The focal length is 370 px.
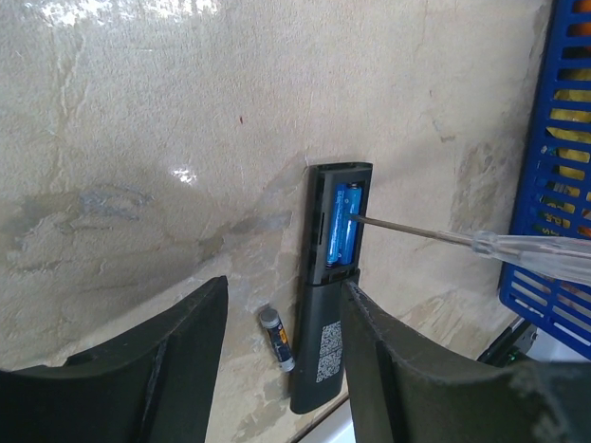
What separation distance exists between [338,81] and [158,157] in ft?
0.294

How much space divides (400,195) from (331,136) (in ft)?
0.250

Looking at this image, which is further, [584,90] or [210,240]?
[584,90]

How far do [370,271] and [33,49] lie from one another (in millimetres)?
200

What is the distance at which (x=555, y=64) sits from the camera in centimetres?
27.8

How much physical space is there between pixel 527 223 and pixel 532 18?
0.587 feet

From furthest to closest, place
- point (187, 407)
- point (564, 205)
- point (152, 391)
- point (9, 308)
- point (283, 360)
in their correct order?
1. point (564, 205)
2. point (283, 360)
3. point (9, 308)
4. point (187, 407)
5. point (152, 391)

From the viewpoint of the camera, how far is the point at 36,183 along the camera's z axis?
0.114 metres

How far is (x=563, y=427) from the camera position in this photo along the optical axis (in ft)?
0.099

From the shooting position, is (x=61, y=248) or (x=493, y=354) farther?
(x=493, y=354)

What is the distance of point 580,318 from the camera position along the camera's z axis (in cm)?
33.2

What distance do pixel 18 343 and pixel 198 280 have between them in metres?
0.065

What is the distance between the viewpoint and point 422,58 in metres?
0.203

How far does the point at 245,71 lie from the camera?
0.469 feet

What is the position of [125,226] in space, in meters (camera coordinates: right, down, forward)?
(-0.061, 0.002, 0.135)

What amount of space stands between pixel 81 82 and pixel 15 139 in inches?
0.98

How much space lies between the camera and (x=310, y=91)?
0.165m

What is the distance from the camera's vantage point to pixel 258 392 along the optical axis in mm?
211

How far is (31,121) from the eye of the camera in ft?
0.355

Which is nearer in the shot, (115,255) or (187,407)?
(187,407)

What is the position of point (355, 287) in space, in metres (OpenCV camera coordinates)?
(0.021, 0.024, 0.131)

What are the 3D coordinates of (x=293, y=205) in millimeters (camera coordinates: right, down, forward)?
(-1, -8, 181)

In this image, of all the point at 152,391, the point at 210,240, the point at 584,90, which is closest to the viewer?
the point at 152,391
